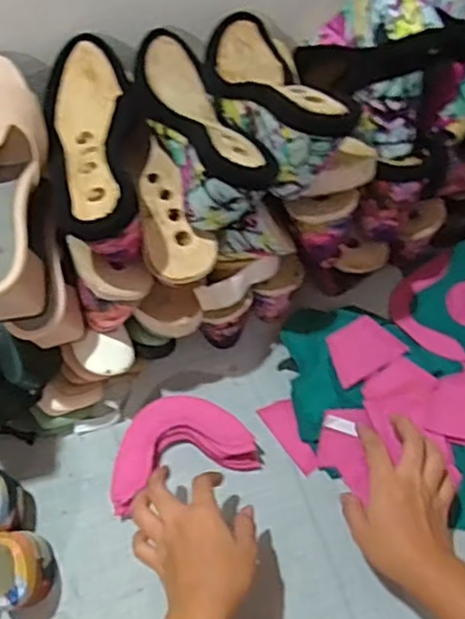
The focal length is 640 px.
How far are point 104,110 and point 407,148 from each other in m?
0.275

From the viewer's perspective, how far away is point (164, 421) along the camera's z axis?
619 millimetres

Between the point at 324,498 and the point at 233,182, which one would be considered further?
the point at 324,498

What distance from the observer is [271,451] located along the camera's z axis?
61.8 centimetres

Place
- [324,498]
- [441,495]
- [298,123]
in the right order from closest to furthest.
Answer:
[298,123], [441,495], [324,498]

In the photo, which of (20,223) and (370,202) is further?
(370,202)

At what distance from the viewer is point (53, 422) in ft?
2.041

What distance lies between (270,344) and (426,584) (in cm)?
29.6

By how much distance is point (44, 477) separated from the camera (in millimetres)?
614

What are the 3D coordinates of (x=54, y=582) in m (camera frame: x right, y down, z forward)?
(-0.159, 0.245, 0.556)

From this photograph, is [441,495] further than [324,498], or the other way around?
[324,498]

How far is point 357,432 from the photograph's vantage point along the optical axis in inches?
22.76

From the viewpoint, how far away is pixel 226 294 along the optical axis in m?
0.583

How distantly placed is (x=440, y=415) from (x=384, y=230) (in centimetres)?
18.6

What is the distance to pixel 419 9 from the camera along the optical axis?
52.7 cm

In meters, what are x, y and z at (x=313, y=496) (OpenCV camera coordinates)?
(0.076, 0.176, 0.588)

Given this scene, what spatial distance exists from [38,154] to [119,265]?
10.6cm

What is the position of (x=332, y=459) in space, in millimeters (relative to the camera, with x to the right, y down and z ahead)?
(95, 143, 602)

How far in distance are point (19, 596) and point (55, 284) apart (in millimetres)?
253

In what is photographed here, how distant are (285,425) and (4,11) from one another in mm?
441

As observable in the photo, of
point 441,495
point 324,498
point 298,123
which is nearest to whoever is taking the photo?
point 298,123

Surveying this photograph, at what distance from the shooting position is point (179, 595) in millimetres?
432

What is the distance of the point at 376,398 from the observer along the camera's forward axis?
613 mm
